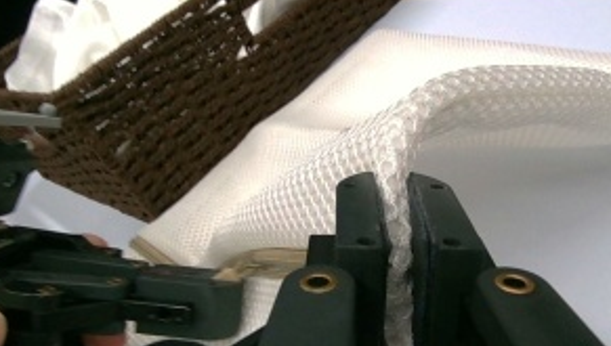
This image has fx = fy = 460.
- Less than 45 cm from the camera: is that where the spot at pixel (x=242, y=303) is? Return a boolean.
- true
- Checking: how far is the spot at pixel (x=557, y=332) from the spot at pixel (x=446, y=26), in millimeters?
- 404 mm
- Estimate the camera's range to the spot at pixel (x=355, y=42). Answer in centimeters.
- 45.8 cm
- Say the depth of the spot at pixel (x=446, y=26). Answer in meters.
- 0.417 m
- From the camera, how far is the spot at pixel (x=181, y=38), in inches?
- 13.0 in
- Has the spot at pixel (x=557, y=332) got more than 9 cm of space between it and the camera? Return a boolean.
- false
